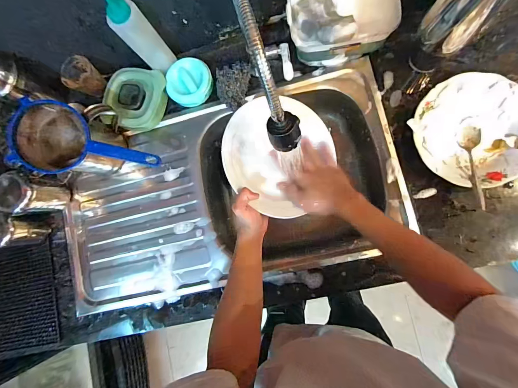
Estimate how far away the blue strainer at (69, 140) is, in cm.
57.2
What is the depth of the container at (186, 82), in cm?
64.1
